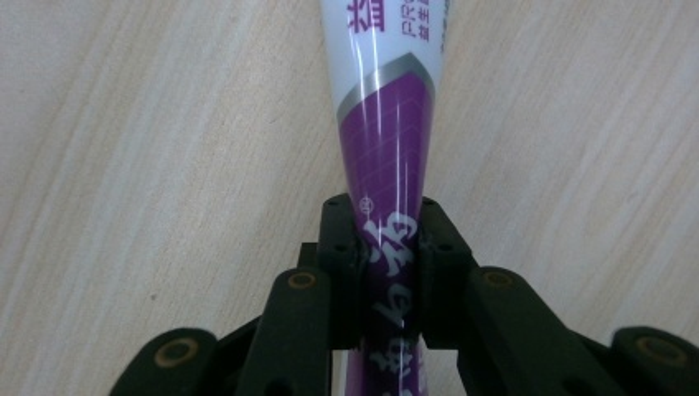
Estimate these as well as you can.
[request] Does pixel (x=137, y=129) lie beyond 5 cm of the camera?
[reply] yes
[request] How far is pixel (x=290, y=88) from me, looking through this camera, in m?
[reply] 0.106 m
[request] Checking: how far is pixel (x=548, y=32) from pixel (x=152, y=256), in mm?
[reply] 139 mm
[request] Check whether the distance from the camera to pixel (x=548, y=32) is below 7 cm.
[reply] no
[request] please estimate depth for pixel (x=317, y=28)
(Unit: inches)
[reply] 4.1 in
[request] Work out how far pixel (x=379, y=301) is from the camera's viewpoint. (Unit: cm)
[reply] 7.5 cm
